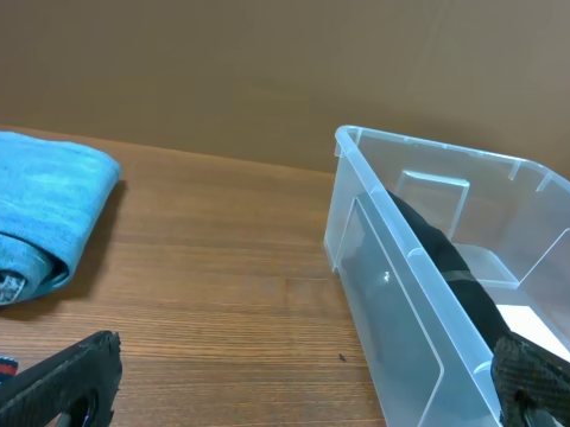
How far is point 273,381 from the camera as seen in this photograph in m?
0.286

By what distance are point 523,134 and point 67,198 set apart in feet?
2.160

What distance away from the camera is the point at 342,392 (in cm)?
28.8

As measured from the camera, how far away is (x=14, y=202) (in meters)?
0.334

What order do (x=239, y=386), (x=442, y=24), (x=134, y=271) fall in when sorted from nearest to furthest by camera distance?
(x=239, y=386) → (x=134, y=271) → (x=442, y=24)

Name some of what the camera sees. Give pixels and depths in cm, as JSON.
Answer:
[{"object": "black garment", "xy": [450, 267], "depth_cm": 32.3}]

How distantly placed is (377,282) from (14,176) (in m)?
0.341

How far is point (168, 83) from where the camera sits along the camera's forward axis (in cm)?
53.7

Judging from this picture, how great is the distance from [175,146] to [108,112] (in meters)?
0.098

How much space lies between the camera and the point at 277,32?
0.511 metres

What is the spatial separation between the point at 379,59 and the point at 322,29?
9.2 cm

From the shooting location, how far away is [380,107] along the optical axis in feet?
1.887

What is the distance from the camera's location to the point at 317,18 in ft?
1.651

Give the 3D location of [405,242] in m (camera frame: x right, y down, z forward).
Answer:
(0.076, 0.018, 0.239)

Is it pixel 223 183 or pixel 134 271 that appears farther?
pixel 223 183

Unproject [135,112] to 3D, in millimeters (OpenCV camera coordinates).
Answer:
(-209, -143, 556)

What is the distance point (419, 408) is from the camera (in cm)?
22.5

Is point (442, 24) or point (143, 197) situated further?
point (442, 24)
